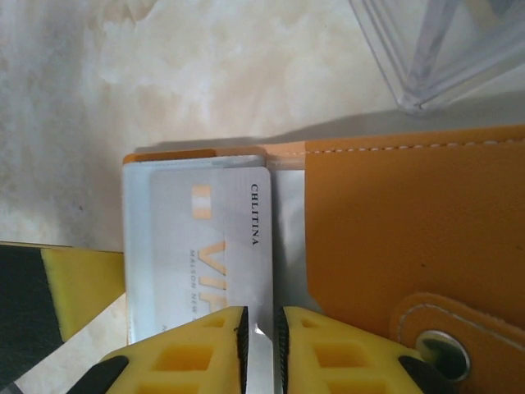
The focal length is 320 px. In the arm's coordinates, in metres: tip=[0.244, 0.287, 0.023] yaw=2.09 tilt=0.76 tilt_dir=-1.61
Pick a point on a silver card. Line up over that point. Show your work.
Silver card: pixel (197, 246)
Where the gripper would land: (271, 319)
Gap right in the image ≈ -0.030 m
Gap up in the image ≈ 0.018 m
Image right, in the arm's axes = (cos(yaw), sin(yaw)) = (cos(2.09), sin(2.09)) = (-0.496, 0.868)
Image up, in the arm's axes = (-sin(yaw), cos(yaw)) = (-0.868, -0.496)
Move = gap right × image right + gap up × image up = -0.030 × (-0.496, 0.868) + 0.018 × (-0.868, -0.496) = (-0.001, -0.035) m
Target = tip + move = (0.244, 0.287) + (-0.001, -0.035) = (0.243, 0.252) m
Distance to move = √((-0.001)² + (-0.035)²) = 0.035 m
Lined up already (within 0.02 m)? 0.035 ≥ 0.02, so no
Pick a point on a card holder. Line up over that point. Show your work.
Card holder: pixel (394, 222)
Where the gripper would land: (271, 319)
Gap right in the image ≈ 0.034 m
Gap up in the image ≈ 0.032 m
Image right, in the arm's axes = (cos(yaw), sin(yaw)) = (cos(2.09), sin(2.09)) = (-0.496, 0.868)
Image up, in the arm's axes = (-sin(yaw), cos(yaw)) = (-0.868, -0.496)
Move = gap right × image right + gap up × image up = 0.034 × (-0.496, 0.868) + 0.032 × (-0.868, -0.496) = (-0.045, 0.014) m
Target = tip + move = (0.244, 0.287) + (-0.045, 0.014) = (0.199, 0.301) m
Distance to move = √((-0.045)² + 0.014²) = 0.047 m
Lined up already (within 0.02 m)? 0.047 ≥ 0.02, so no
